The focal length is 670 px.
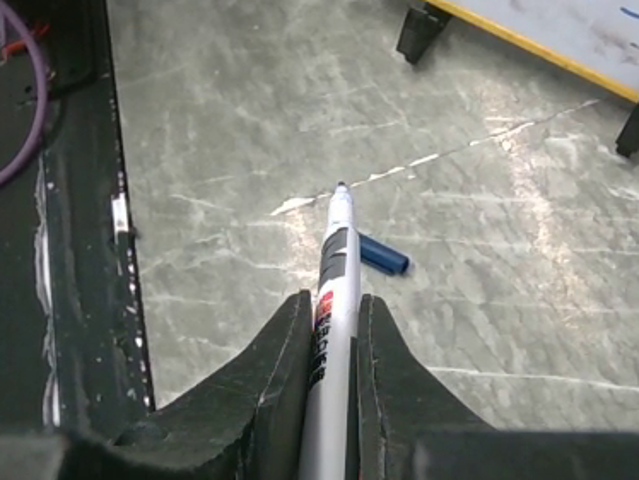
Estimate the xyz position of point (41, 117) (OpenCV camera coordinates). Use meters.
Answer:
(-0.208, -0.093, 0.515)

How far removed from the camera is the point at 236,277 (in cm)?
43.4

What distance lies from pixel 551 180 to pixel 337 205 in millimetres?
241

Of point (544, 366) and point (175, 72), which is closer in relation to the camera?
point (544, 366)

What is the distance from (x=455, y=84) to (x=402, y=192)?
0.265 ft

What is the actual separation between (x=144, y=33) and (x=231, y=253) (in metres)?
0.207

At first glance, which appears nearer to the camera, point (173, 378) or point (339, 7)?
point (173, 378)

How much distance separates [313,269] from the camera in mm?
420

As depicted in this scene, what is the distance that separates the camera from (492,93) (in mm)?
420

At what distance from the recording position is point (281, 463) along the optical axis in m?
0.094

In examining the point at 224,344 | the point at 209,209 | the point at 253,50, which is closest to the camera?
the point at 224,344

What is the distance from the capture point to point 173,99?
0.497 metres

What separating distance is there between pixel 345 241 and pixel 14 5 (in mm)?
463

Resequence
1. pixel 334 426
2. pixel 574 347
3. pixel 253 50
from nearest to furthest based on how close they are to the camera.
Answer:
pixel 334 426 → pixel 574 347 → pixel 253 50

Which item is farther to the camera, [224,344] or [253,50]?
[253,50]

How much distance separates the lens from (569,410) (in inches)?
13.69

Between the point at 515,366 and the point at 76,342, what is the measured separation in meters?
0.282

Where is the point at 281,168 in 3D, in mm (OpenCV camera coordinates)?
(-25, -48, 450)

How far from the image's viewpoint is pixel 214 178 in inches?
18.25

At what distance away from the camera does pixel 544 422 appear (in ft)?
1.148

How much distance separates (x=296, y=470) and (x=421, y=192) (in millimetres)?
319

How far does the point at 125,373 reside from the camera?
43.5 cm

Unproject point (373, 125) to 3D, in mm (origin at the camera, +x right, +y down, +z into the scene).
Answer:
(36, -75, 439)
